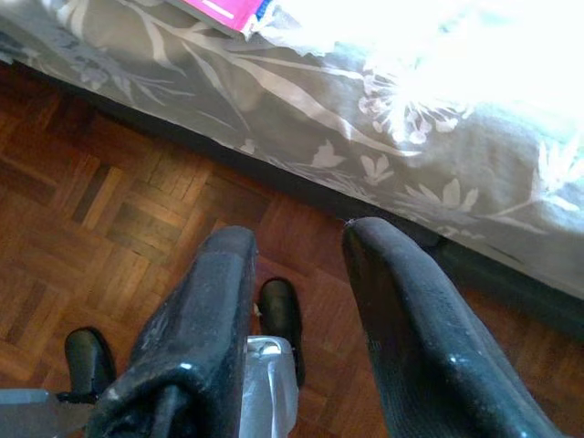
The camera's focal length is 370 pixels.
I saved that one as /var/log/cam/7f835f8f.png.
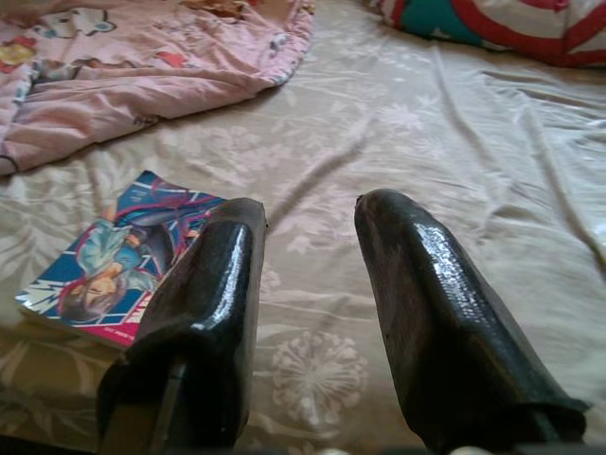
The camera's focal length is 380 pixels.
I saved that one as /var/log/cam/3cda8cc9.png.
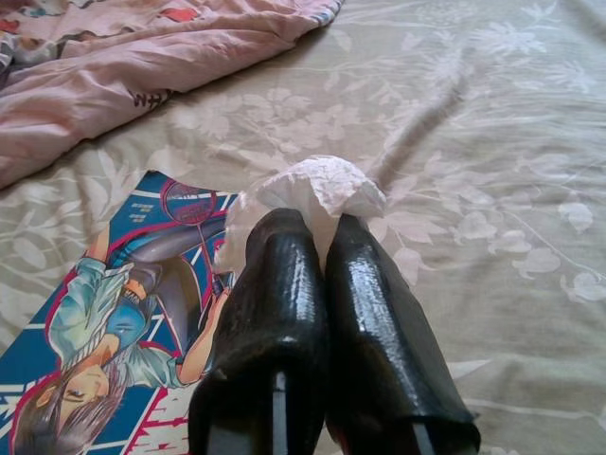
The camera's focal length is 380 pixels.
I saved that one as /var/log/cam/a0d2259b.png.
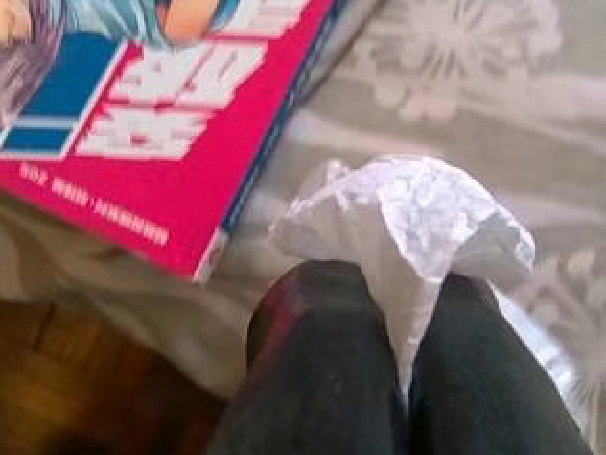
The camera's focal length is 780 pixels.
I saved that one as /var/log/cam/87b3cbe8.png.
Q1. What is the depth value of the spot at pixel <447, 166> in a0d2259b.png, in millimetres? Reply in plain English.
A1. 323 mm, roughly.

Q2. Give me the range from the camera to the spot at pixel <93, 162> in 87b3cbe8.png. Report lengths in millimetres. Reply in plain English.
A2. Somewhere near 231 mm.

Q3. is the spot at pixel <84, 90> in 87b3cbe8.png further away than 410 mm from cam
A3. no

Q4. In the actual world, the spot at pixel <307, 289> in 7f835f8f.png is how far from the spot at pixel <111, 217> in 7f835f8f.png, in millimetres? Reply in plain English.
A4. About 400 mm apart.

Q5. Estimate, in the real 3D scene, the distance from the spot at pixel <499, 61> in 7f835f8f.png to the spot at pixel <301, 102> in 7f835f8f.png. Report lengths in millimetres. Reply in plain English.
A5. About 150 mm apart.

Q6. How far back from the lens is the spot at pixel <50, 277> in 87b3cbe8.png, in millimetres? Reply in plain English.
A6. Depth: 274 mm.

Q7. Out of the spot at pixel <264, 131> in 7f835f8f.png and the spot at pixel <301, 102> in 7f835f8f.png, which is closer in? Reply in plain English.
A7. The spot at pixel <301, 102> in 7f835f8f.png is in front.

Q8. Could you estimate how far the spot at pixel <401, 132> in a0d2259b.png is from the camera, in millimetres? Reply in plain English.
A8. 361 mm from the camera.

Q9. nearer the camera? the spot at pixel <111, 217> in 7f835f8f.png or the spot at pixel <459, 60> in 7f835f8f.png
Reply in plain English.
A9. The spot at pixel <459, 60> in 7f835f8f.png, by the look of it.

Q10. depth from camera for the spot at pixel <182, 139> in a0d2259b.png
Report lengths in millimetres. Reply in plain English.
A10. About 385 mm.

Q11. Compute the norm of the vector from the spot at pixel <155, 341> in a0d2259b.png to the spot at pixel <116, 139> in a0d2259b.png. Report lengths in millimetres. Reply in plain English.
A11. My estimate is 251 mm.

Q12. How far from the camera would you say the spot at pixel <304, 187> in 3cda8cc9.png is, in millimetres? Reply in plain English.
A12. Roughly 516 mm.

